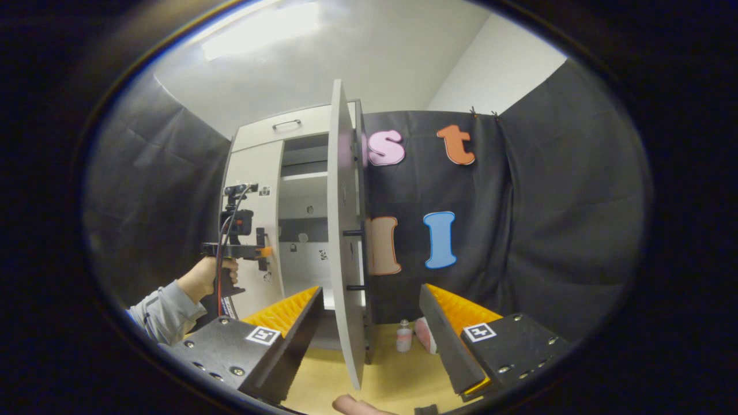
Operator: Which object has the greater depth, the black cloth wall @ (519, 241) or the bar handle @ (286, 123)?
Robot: the black cloth wall
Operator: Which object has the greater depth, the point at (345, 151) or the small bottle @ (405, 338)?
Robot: the small bottle @ (405, 338)
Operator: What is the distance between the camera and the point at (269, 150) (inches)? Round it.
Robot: 21in
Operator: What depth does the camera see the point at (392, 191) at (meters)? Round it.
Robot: 0.86m
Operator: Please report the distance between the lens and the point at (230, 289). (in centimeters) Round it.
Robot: 28cm
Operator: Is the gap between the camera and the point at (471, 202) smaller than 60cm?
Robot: nope
